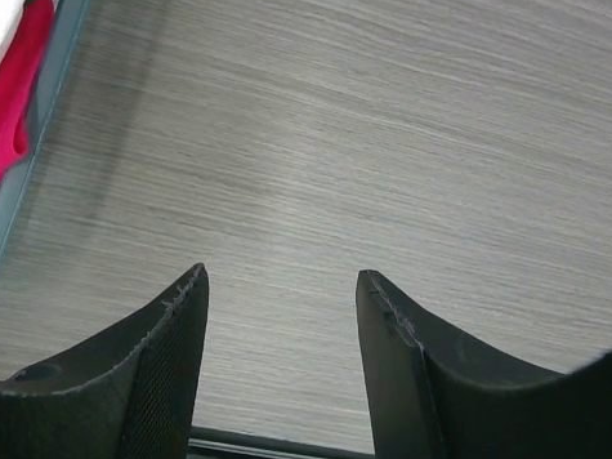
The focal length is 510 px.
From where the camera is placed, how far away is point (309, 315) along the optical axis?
33.2 cm

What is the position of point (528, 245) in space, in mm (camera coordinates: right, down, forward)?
(154, 11, 351)

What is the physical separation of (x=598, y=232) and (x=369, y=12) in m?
0.222

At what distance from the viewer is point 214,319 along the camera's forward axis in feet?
1.055

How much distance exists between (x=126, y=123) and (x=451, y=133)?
0.202 m

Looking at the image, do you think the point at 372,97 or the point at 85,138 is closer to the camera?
the point at 85,138

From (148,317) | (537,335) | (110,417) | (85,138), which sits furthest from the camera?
(537,335)

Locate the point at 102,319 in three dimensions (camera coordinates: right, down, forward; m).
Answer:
(-0.125, 0.055, 0.309)

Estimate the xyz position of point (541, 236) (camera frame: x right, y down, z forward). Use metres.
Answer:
(0.163, 0.005, 0.351)

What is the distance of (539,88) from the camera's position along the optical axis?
1.091ft

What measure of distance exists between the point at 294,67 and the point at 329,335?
0.566 feet

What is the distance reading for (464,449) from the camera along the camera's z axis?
6.3 cm

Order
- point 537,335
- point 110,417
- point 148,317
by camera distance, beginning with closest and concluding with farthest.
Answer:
point 110,417 < point 148,317 < point 537,335

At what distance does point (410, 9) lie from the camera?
0.310m

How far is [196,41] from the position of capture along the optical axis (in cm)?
29.2

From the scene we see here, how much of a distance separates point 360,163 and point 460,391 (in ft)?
0.868

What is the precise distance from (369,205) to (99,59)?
0.183 metres

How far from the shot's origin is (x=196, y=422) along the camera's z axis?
331 millimetres

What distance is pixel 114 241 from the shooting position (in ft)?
0.994

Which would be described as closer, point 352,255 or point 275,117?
point 275,117

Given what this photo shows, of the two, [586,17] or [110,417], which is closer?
[110,417]

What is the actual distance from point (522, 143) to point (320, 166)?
0.453 feet

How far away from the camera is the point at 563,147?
343 mm
